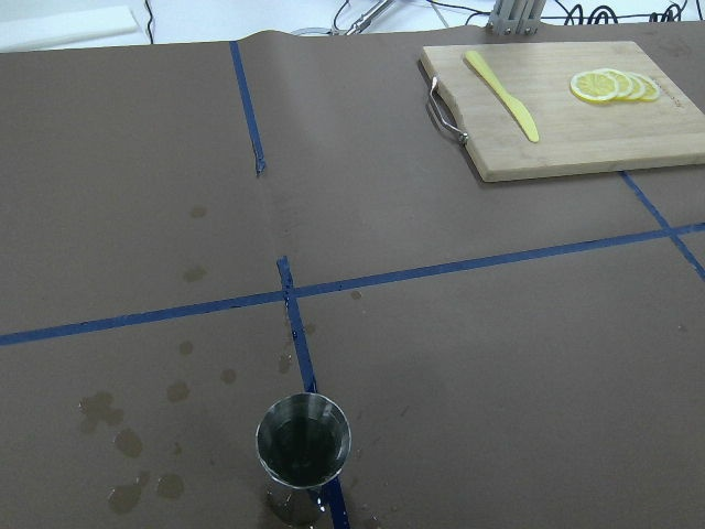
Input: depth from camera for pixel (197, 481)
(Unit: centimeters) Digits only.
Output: 34.6
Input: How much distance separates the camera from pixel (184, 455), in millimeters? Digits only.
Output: 355
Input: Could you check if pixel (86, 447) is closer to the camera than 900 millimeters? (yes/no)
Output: Yes
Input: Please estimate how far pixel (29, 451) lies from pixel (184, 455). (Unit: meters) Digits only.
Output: 0.104
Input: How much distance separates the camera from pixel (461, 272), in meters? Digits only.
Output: 0.474
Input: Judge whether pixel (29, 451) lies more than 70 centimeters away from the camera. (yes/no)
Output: No
